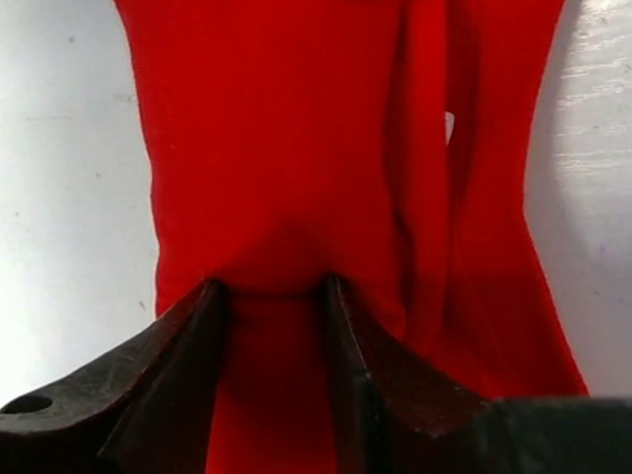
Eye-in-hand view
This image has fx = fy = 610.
How far is the spot at pixel (365, 297) from where the picture was taken? Use cm. Round it. About 14 centimetres
How far is the spot at pixel (256, 185) to the spot at pixel (113, 176)? Use cm. Round it. About 10 centimetres
How far apart, point to point, are the spot at pixel (365, 297) and the spot at pixel (83, 353)? Use cm. Round it. About 17 centimetres
Please determine whether the spot at pixel (83, 353) is closer to the camera than the spot at pixel (382, 370). No
How far does the spot at pixel (520, 208) sit from the spot at pixel (399, 257)? Use cm. Round it. About 3 centimetres
6 centimetres: is the spot at pixel (520, 208) farther than that from the camera? Yes
Tell me the distance from the viewpoint to the spot at pixel (256, 185). Use cm. Round it. About 13 centimetres
